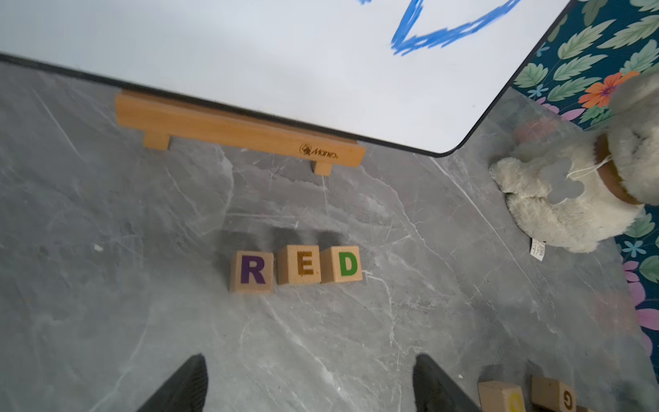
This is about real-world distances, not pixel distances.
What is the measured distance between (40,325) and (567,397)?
50.0 cm

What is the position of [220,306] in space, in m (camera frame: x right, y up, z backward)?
(-0.088, -0.076, -0.210)

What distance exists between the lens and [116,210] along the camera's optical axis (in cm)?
19.8

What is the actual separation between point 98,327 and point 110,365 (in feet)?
0.08

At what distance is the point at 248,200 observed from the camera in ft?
0.81

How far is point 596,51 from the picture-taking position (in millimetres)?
506

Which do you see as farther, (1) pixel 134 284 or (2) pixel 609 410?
(2) pixel 609 410

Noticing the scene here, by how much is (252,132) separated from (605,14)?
593 mm

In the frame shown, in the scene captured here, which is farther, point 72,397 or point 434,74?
point 434,74

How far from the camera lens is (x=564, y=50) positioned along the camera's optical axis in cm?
51.0

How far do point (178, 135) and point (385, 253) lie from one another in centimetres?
22.4

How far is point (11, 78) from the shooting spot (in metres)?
0.19

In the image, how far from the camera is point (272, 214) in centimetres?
25.4

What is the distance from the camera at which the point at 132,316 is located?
18.2cm

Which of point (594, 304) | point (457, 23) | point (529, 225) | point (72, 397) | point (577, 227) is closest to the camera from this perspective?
point (72, 397)

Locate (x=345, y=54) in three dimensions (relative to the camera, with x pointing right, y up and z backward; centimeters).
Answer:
(1.1, 10.6, -20.6)

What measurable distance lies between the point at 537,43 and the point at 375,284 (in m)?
0.25

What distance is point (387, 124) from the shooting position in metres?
0.26

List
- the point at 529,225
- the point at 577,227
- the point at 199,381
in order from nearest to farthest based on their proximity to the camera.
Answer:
1. the point at 199,381
2. the point at 577,227
3. the point at 529,225

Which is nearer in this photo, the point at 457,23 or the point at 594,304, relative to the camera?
the point at 457,23

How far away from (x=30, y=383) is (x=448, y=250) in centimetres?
38.6

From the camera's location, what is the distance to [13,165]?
17.8cm

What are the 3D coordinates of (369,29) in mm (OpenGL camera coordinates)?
(28, 118, -200)
